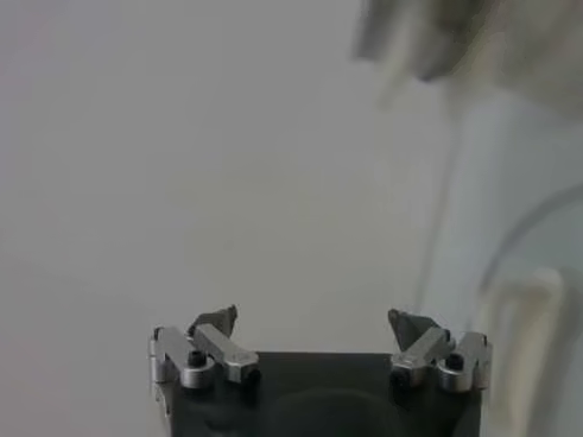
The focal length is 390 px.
the surface at (x=10, y=265) camera depth: 63.8 centimeters
the surface at (x=45, y=409) depth estimate: 62.4 centimeters
depth of the surface at (x=93, y=353): 63.2 centimeters
the surface at (x=90, y=391) camera distance: 62.8 centimeters
the surface at (x=125, y=259) camera depth: 64.4 centimeters
